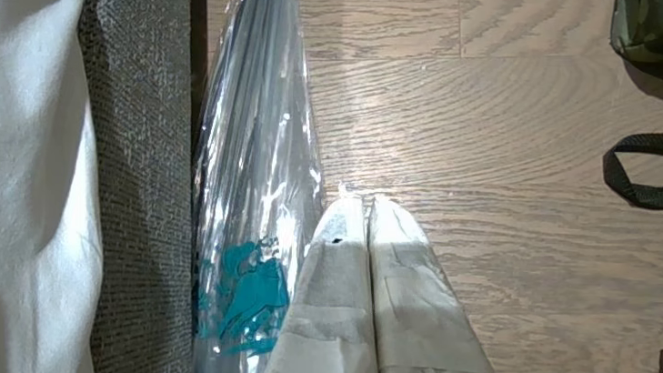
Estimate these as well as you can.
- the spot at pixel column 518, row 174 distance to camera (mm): 597
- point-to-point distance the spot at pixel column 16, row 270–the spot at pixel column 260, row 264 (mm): 282
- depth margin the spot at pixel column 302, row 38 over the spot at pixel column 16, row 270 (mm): 377
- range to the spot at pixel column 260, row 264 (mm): 488
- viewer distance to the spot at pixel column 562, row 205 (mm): 591
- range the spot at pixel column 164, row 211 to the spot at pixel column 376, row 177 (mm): 259
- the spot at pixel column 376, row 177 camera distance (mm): 599
